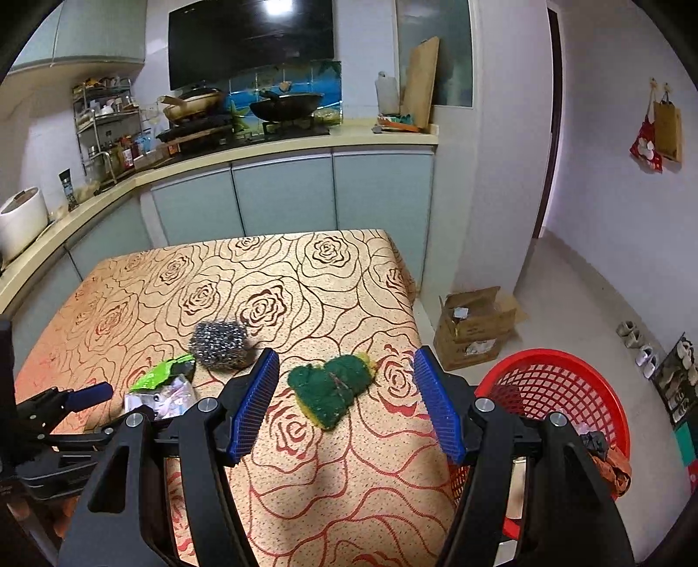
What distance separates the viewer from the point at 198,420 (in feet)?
0.213

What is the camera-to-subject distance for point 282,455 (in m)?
0.167

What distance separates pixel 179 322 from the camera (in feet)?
0.916

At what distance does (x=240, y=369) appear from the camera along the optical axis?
231 millimetres

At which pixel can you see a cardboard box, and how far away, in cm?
(473, 324), 84.8 cm

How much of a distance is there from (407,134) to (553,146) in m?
1.534

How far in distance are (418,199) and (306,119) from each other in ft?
1.949

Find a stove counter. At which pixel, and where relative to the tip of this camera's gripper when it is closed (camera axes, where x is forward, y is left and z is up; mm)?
(284, 143), offset (674, 213, 522)

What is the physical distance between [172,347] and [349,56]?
1.470 m

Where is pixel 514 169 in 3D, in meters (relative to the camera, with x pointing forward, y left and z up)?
(0.656, -0.521, 0.365)

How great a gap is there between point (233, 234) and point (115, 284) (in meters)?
0.651

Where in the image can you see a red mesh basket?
[563,384]

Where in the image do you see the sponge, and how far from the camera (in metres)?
(334, 386), 0.189 metres

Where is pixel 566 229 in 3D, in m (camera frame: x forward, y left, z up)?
(1.557, -1.730, 0.454)

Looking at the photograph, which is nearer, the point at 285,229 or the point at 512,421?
the point at 512,421

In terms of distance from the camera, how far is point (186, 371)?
218 mm

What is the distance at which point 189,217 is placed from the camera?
2.953 feet

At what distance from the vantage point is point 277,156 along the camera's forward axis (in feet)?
2.723

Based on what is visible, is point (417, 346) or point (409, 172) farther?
point (409, 172)

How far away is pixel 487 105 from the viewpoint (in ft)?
1.766

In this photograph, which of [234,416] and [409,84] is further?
[409,84]
